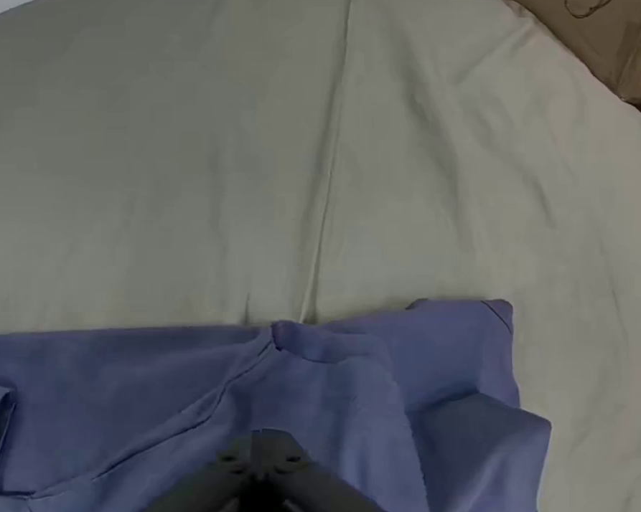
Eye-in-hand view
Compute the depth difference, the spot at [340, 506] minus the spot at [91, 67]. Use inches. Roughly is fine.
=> Approximately -13 in.
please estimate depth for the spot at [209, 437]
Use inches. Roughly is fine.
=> About 7 in from the camera.
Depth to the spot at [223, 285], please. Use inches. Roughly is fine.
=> About 9 in from the camera.
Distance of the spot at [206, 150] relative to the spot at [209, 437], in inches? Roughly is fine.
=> Close to 9 in.
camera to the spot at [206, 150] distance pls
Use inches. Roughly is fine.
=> 12 in, roughly.
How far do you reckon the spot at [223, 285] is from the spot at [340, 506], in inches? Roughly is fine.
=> Straight line: 7 in.
